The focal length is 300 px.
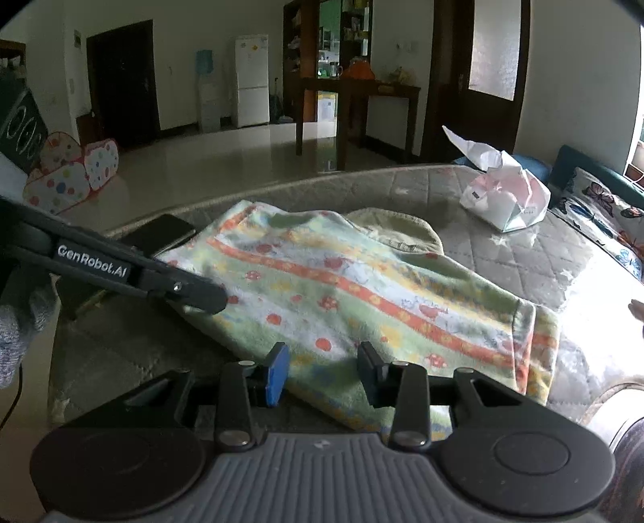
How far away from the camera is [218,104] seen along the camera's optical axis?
3.776 meters

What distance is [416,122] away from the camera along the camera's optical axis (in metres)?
2.263

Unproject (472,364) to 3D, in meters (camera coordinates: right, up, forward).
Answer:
(0.093, -0.054, 0.163)

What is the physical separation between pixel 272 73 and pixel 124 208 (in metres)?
3.348

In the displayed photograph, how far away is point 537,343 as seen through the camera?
177 millimetres

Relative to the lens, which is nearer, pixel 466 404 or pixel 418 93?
pixel 466 404

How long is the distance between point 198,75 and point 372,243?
474.9cm

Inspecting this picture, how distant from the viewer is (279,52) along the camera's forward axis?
3.701 metres

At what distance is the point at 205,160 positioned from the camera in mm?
2762

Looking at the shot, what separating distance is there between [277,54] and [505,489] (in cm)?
515.9

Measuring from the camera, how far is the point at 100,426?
0.159ft

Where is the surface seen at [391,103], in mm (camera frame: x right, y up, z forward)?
(648, 1646, 2429)

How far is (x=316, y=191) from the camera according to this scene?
39.2 centimetres

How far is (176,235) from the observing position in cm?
28.2

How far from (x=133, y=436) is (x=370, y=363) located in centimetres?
8.3

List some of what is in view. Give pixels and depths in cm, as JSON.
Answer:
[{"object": "bed", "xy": [423, 185], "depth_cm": 42.8}, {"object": "fridge", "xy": [252, 81], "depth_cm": 350.9}, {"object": "white paper bag", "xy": [507, 197], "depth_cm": 30.9}, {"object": "patterned blanket", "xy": [362, 290], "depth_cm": 19.8}, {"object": "black phone", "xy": [165, 235], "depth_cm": 28.1}]

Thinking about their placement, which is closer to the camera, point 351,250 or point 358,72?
point 351,250

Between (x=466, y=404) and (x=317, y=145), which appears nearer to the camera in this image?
(x=466, y=404)
